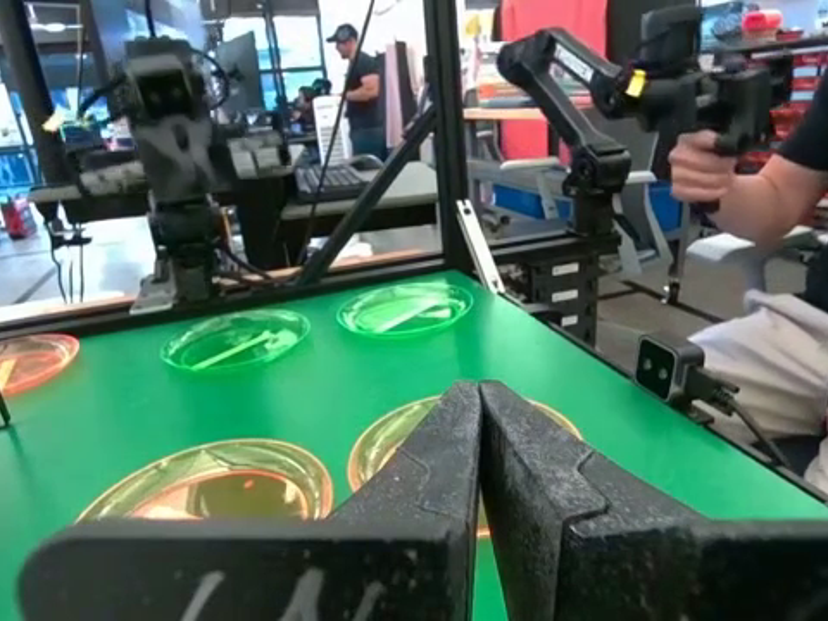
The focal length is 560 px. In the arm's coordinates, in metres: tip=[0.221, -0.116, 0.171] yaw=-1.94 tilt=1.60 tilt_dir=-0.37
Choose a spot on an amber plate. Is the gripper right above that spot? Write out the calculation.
Amber plate: at (230, 480)
Spot straight below the gripper: below the picture
Error right in the picture ≈ -0.159 m
Error up in the picture ≈ 0.225 m
Picture right, in the arm's axes = (cos(yaw), sin(yaw)) = (cos(-1.94), sin(-1.94)) = (-0.361, -0.933)
Picture up, in the arm's axes = (-sin(yaw), cos(yaw)) = (0.933, -0.361)
Move = error right × picture right + error up × picture up = -0.159 × (-0.361, -0.933) + 0.225 × (0.933, -0.361) = (0.267, 0.067) m
New position = tip + move = (0.221, -0.116) + (0.267, 0.067) = (0.488, -0.049) m
Length of the move = √(0.267² + 0.067²) = 0.275 m
Lined up (within 0.02 m)? 0.275 ≥ 0.02, so no
